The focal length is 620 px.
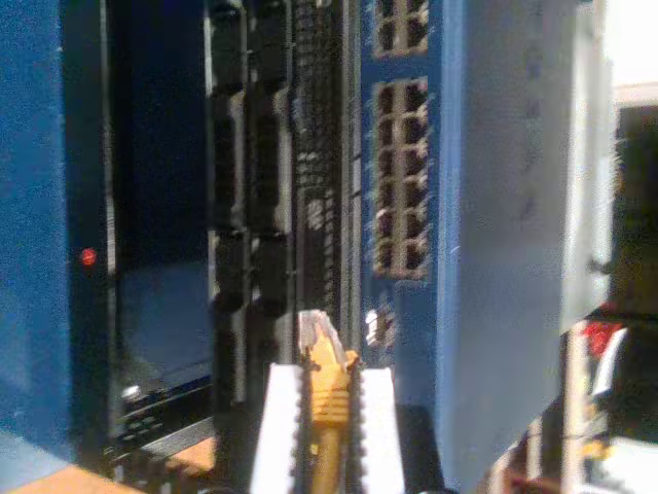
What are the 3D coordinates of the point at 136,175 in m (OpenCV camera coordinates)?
(-0.136, -0.047, 0.429)

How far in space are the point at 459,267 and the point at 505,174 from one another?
2.99 inches

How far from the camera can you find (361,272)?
0.993 ft

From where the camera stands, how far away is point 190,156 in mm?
469

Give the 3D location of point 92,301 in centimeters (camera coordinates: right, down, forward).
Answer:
(-16.3, 3.7, 42.0)

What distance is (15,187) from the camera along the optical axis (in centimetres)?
38.9

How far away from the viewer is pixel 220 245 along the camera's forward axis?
336 millimetres

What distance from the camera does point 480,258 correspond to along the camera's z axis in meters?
0.32

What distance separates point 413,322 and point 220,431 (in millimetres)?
131

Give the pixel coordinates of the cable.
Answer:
[327, 396]

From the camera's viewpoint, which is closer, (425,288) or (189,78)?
(425,288)

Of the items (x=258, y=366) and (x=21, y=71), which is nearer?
(x=258, y=366)

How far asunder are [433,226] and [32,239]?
266 mm

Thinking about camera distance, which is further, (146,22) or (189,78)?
(189,78)

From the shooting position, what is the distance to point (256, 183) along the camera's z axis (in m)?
0.32

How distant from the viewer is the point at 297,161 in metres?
0.30

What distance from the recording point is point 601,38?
0.66 meters

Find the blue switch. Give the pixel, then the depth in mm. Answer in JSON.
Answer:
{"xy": [494, 206], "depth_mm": 331}

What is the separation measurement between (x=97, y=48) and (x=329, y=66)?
18.6 centimetres
